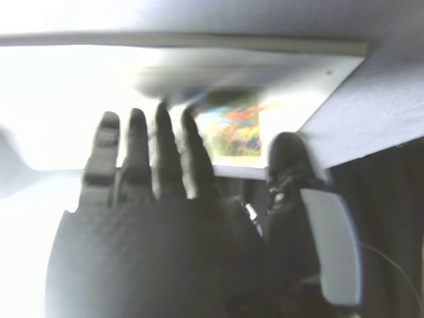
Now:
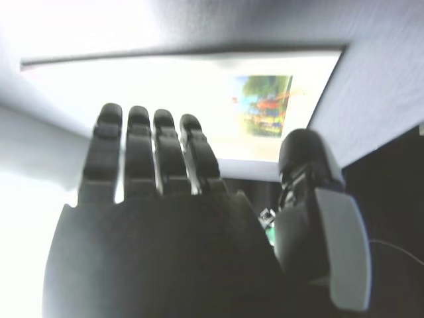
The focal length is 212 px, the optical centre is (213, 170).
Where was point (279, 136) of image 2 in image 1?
[259, 144]
